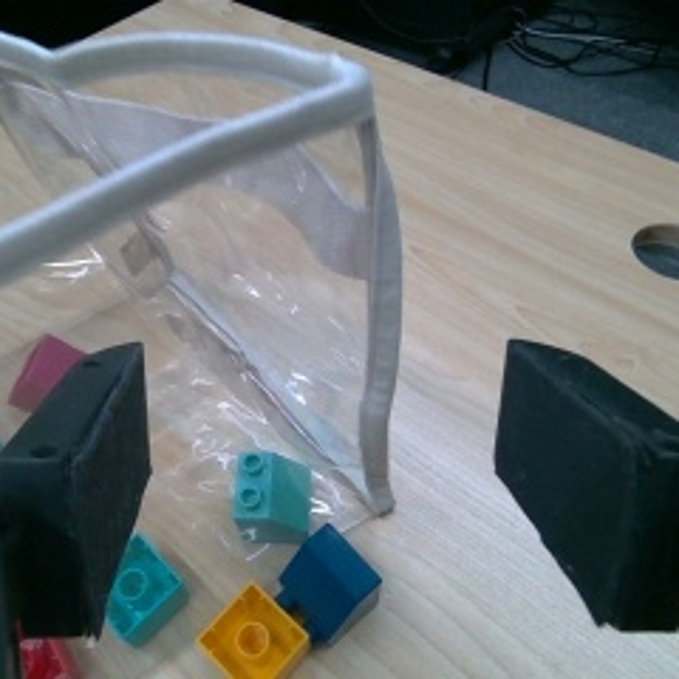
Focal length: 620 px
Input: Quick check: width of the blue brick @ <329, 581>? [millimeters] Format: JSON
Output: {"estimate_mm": 35}
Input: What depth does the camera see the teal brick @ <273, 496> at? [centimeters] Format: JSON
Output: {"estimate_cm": 26}
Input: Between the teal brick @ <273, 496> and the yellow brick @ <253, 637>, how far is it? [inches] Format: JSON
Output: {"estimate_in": 2}
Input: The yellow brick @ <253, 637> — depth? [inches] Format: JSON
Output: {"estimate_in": 9}
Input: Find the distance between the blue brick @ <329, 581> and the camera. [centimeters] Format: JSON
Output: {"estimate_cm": 24}
